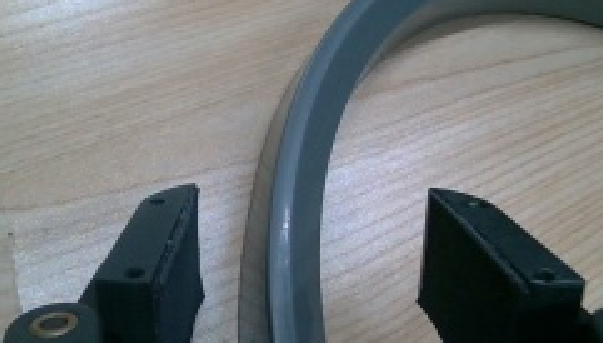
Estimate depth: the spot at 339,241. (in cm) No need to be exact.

13

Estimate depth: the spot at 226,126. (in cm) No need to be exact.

13

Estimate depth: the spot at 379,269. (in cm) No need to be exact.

13

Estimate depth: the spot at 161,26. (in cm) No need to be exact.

14

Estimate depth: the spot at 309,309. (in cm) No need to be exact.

9

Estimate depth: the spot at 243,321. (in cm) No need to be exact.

9

